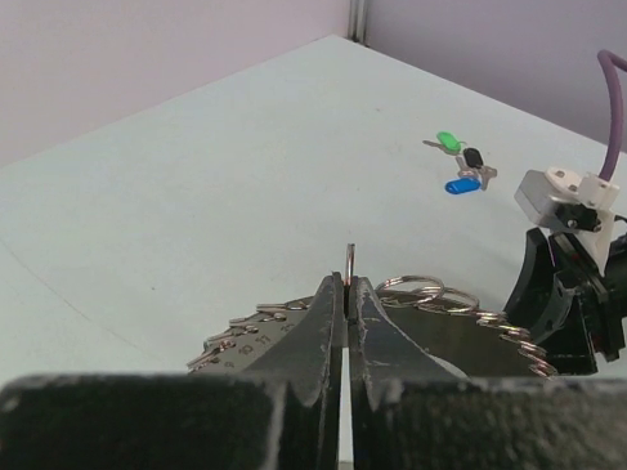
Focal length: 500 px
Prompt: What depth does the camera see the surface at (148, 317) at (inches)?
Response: Roughly 18.6 inches from the viewpoint.

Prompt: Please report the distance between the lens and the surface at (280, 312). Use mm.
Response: About 169 millimetres.

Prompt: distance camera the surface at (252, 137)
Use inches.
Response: Close to 27.2 inches.

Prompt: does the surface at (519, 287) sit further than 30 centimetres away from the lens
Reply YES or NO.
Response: YES

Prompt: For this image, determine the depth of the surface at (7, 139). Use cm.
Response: About 60.7 centimetres from the camera.

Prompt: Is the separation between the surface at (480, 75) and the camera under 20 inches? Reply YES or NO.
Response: NO

